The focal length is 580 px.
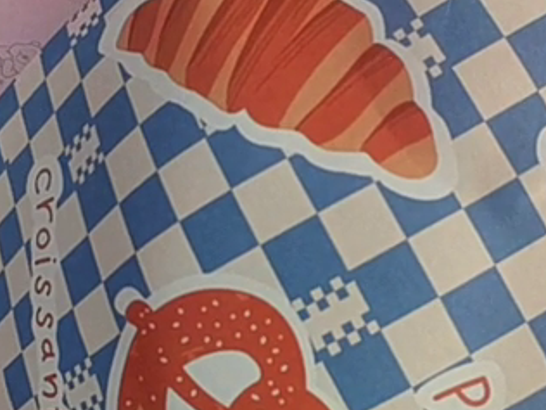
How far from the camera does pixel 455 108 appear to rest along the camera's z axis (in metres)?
0.120

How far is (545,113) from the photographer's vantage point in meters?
0.111

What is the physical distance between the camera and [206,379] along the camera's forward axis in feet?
0.430

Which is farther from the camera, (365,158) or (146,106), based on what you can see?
(146,106)

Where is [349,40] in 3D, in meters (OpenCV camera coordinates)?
(0.018, -0.039, 0.133)

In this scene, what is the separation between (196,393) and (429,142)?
7.8cm

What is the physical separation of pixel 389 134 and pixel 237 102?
3.9 centimetres

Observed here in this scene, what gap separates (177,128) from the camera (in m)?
0.148

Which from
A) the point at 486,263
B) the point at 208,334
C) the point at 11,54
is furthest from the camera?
the point at 11,54

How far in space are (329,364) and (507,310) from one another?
0.039m

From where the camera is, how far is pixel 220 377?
13.0cm

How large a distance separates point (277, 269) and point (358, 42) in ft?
0.182

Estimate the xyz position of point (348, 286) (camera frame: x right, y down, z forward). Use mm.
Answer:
(16, 17, 123)

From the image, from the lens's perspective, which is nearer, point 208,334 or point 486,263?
point 486,263

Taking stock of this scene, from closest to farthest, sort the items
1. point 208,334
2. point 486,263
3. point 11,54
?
point 486,263 → point 208,334 → point 11,54

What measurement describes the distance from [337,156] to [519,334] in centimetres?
5.5

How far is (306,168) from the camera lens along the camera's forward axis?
13.2cm

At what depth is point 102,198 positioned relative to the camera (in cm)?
15.4

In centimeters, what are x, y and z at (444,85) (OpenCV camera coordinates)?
(3.7, -2.6, 12.2)

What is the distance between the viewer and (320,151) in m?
0.131

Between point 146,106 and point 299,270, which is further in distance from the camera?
point 146,106

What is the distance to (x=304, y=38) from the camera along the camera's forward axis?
0.452 feet

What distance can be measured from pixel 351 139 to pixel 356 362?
0.159ft
